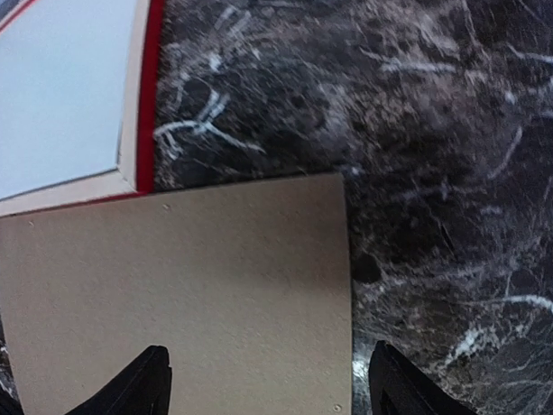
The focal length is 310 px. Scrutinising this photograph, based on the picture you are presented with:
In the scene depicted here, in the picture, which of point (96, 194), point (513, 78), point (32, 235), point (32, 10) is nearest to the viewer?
point (513, 78)

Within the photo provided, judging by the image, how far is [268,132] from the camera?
0.605 feet

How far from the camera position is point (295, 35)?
18.4cm

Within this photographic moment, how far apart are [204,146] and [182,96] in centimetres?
4.4

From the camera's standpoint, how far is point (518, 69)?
14.3 cm

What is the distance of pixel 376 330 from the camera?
16.0 centimetres

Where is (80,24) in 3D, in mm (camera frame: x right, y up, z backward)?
(-204, 192, -239)

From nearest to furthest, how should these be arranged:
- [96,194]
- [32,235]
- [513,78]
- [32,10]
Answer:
1. [513,78]
2. [96,194]
3. [32,235]
4. [32,10]

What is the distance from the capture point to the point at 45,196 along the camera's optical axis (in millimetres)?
214

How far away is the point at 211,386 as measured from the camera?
0.18 meters

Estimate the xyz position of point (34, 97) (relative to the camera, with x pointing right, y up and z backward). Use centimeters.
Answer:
(-26.7, 12.2, -25.5)

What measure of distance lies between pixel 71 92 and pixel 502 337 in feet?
1.26

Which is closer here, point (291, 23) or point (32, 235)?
point (291, 23)

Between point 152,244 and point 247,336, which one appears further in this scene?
point 152,244

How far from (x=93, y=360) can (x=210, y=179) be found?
0.19 m

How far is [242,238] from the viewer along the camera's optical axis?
183mm

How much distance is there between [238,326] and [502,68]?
23.4cm

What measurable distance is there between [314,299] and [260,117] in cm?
11.4

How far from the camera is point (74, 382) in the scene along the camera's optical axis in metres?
0.22

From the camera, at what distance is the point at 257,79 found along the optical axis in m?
0.19

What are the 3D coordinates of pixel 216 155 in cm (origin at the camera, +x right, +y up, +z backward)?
(-3.8, 3.3, -19.3)

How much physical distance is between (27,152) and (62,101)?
0.242ft

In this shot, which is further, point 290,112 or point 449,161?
point 290,112
